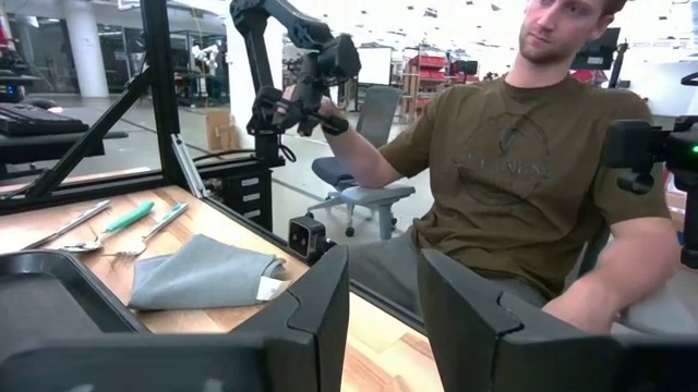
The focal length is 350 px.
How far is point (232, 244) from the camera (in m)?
0.53
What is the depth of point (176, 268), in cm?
41.0
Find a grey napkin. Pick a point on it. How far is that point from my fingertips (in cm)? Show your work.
Where the fingertips would meet: at (384, 260), depth ≈ 11.0 cm
Grey napkin: at (207, 277), depth ≈ 40.4 cm
Forward = object depth - fingertip depth = 40.4 - 11.0 = 29.4 cm
Right of the fingertips ≈ -17.6 cm
Down from the fingertips ≈ 7.1 cm
Distance = sqrt(forward^2 + right^2 + down^2) = sqrt(29.4^2 + (-17.6)^2 + 7.1^2) = 35.0 cm
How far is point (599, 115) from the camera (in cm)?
55.0
